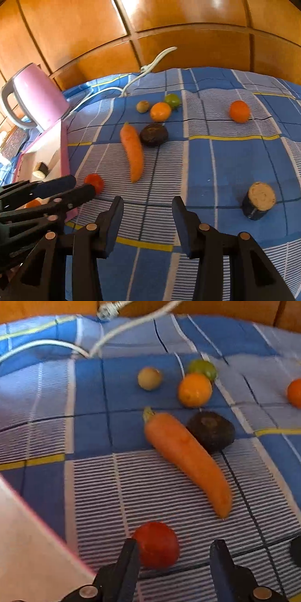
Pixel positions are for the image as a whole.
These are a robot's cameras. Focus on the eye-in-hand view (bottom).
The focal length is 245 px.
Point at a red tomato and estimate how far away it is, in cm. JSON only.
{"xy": [156, 545], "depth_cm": 13.8}
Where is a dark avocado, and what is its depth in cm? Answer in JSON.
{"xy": [211, 432], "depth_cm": 20.3}
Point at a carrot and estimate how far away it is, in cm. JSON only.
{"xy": [187, 458], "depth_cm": 18.4}
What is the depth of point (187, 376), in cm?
23.4
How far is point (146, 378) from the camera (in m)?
0.243
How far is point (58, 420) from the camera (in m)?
0.211
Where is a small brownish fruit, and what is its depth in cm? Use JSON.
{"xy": [150, 378], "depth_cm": 24.4}
